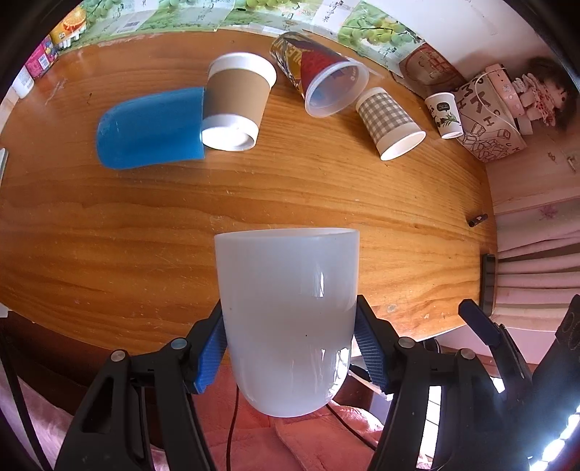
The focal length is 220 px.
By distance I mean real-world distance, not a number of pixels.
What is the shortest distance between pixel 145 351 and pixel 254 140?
0.733 ft

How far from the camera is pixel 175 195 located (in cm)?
18.6

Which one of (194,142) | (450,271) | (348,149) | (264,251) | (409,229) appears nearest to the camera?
(264,251)

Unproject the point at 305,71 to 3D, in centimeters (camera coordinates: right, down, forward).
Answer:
(1.6, -18.1, 18.4)

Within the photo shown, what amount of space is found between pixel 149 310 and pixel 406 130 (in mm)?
329

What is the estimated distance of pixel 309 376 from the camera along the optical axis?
0.079 metres

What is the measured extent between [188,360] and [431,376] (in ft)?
0.292

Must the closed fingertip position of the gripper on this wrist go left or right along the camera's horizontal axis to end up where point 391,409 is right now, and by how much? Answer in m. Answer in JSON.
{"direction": "right", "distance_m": 0.030}

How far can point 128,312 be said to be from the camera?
160 mm

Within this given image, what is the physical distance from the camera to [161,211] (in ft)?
0.594

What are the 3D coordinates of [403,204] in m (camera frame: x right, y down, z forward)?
(0.155, -0.052, 0.276)

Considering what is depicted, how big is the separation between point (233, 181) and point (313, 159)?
0.093 metres

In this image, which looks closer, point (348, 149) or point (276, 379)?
point (276, 379)

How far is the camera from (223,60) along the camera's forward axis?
0.484 feet

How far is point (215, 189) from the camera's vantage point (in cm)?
19.9

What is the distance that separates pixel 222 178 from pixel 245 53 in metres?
0.128

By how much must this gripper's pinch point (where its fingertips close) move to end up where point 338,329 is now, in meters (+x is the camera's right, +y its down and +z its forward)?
(0.019, 0.000, -0.048)

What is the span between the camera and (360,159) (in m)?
0.259

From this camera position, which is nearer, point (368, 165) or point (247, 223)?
point (247, 223)

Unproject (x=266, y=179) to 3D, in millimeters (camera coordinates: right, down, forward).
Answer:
(-25, -63, 217)

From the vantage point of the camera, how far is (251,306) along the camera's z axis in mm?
74

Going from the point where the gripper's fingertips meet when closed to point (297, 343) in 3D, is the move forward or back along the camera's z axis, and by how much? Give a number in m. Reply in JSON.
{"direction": "back", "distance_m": 0.055}

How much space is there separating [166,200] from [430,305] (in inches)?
14.46

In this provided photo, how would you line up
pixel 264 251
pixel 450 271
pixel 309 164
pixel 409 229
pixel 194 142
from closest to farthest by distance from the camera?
pixel 264 251, pixel 194 142, pixel 309 164, pixel 409 229, pixel 450 271

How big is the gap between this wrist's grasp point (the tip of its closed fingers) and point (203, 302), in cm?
9.9

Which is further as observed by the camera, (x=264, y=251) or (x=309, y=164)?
(x=309, y=164)

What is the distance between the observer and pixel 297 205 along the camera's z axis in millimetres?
225
